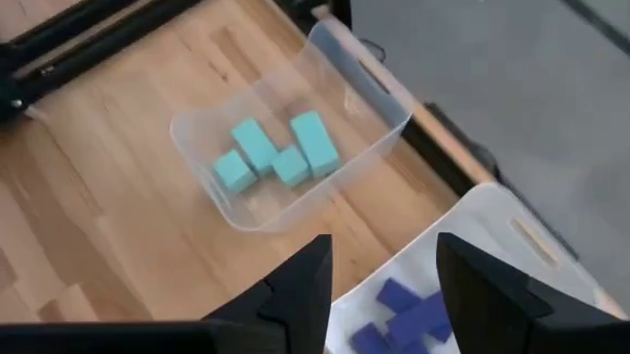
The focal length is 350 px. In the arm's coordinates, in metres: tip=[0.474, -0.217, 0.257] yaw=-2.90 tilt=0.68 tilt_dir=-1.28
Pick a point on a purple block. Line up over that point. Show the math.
Purple block: at (415, 321)
Going straight down, the gripper lands at: (374, 287)
Error right in the picture ≈ 0.038 m
Error up in the picture ≈ -0.031 m
Picture right, in the arm's axes = (cos(yaw), sin(yaw)) = (cos(-2.90), sin(-2.90)) = (-0.971, -0.239)
Picture up, in the arm's axes = (-sin(yaw), cos(yaw)) = (0.239, -0.971)
Move = error right · picture right + error up · picture up = 0.038 · (-0.971, -0.239) + (-0.031) · (0.239, -0.971) = (-0.044, 0.021) m
New position = tip + move = (0.474, -0.217) + (-0.044, 0.021) = (0.430, -0.196) m
Length of the move = √((-0.044)² + 0.021²) = 0.049 m
Already lined up (within 0.02 m)? 0.049 ≥ 0.02, so no
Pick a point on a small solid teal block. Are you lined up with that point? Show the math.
Small solid teal block: at (306, 124)
Going straight down, the gripper lands at: (374, 287)
Error right in the picture ≈ -0.069 m
Error up in the picture ≈ 0.160 m
Picture right, in the arm's axes = (cos(yaw), sin(yaw)) = (cos(-2.90), sin(-2.90)) = (-0.971, -0.239)
Picture up, in the arm's axes = (-sin(yaw), cos(yaw)) = (0.239, -0.971)
Move = error right · picture right + error up · picture up = -0.069 · (-0.971, -0.239) + 0.160 · (0.239, -0.971) = (0.105, -0.139) m
New position = tip + move = (0.474, -0.217) + (0.105, -0.139) = (0.579, -0.356) m
Length of the move = √(0.105² + (-0.139)²) = 0.174 m
Lined up (within 0.02 m)? 0.174 ≥ 0.02, so no
